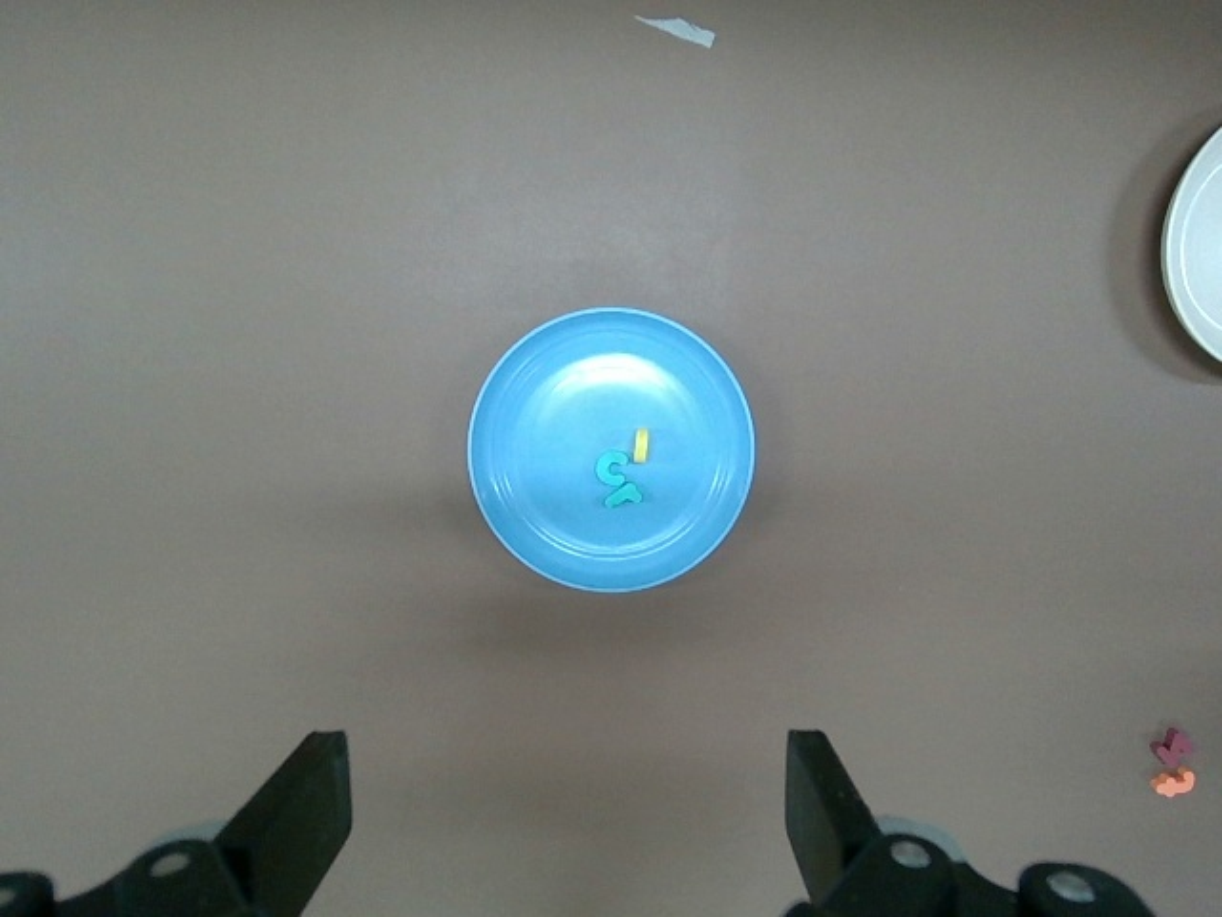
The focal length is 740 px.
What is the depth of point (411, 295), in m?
0.512
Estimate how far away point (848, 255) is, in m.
0.517
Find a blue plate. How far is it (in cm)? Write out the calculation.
Pixel: (613, 434)
Edge pixels: (468, 449), (753, 449)
Size in the image = 753 − 468 = 285 px
Physical size ≈ 19.6 cm
Distance from the camera = focal length × physical size ÷ size in the image = 740 × 19.6 ÷ 285 = 50.9 cm
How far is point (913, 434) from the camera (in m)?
0.537
